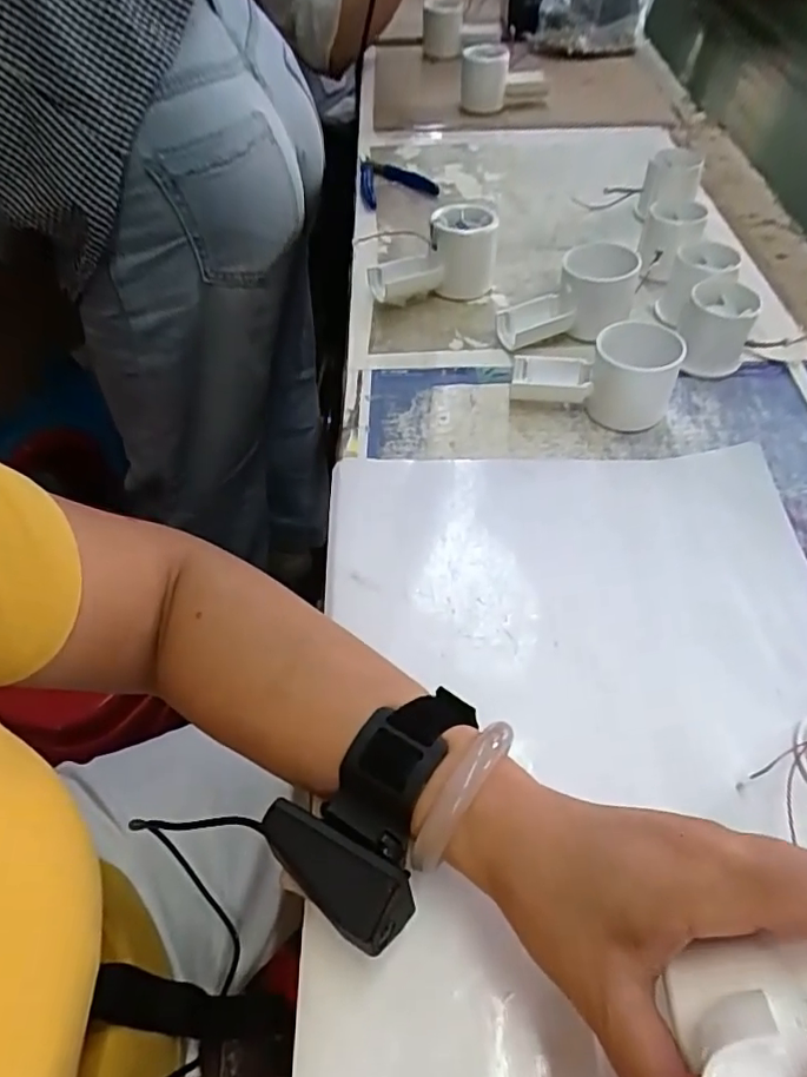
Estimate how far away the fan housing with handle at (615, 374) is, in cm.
47.7
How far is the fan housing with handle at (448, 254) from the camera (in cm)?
56.7
